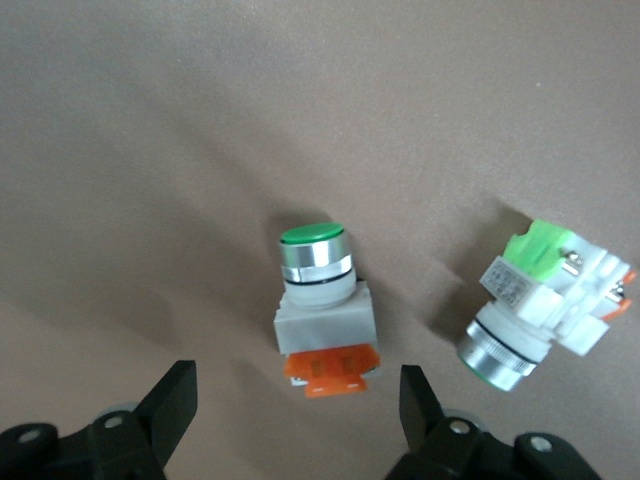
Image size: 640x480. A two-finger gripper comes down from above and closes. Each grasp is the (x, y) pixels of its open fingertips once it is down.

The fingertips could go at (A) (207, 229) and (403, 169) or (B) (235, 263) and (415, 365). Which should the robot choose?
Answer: B

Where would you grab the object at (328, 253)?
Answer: [[255, 308], [395, 287]]

